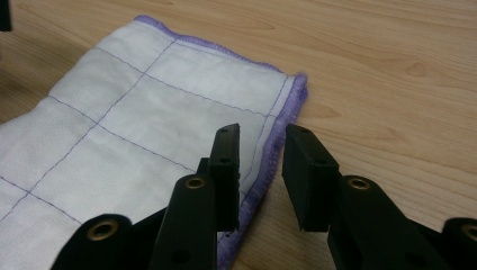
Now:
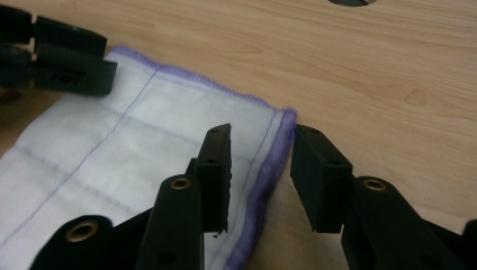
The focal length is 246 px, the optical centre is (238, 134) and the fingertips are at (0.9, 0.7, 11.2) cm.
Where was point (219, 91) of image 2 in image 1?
[236, 58]
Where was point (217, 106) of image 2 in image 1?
[234, 70]
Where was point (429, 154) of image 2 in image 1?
[427, 117]
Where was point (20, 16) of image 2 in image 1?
out of view
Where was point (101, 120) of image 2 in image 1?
[124, 76]
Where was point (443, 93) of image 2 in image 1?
[442, 67]
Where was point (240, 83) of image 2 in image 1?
[254, 54]
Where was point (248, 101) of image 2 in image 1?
[262, 67]
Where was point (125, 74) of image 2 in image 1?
[146, 38]
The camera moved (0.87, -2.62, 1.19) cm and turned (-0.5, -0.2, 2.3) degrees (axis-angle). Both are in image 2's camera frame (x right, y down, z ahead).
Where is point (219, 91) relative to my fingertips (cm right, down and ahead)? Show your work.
Same point in image 1: (236, 58)
Lens distortion: small
With the camera's turn undone = (236, 58) rotated by (0.5, 0.2, -2.3) degrees = (234, 56)
Shift in y = 56 − 91 = -35 px
Pixels from centre = 56 − 134 = -78 px
Depth = (focal length × move down − pixels from centre × move ahead) ÷ shift = (246 × (-2.62) − (-78) × 1.19) ÷ (-35) = (-644.52 − (-92.82)) ÷ (-35) = -551.7 ÷ (-35) = 15.8 cm
Right of the camera = (x − centre x) × depth ÷ focal length = (219 − 238) × 15.8 ÷ 246 = -1.2 cm
Down from the camera = (y − centre y) × depth ÷ focal length = (91 − 134) × 15.8 ÷ 246 = -2.8 cm
From the fingertips = (right, down, depth) − fingertips = (-1.2, -2.8, 15.8) − (0.9, 0.7, 11.2) = (-2.1, -3.5, 4.6) cm
Between the fingers? no
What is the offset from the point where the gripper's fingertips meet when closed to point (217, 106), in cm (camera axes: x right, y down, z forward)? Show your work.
Same point in image 1: (234, 70)
Lens distortion: small
With the camera's turn undone = (234, 70) rotated by (0.5, 0.2, -2.3) degrees = (232, 68)
Shift in y = 68 − 106 = -38 px
Pixels from centre = 68 − 134 = -66 px
Depth = (focal length × move down − pixels from centre × move ahead) ÷ shift = (246 × (-2.62) − (-66) × 1.19) ÷ (-38) = (-644.52 − (-78.54)) ÷ (-38) = -565.98 ÷ (-38) = 14.9 cm
Right of the camera = (x − centre x) × depth ÷ focal length = (217 − 238) × 14.9 ÷ 246 = -1.3 cm
Down from the camera = (y − centre y) × depth ÷ focal length = (106 − 134) × 14.9 ÷ 246 = -1.7 cm
From the fingertips = (right, down, depth) − fingertips = (-1.3, -1.7, 14.9) − (0.9, 0.7, 11.2) = (-2.2, -2.4, 3.7) cm
Between the fingers? no
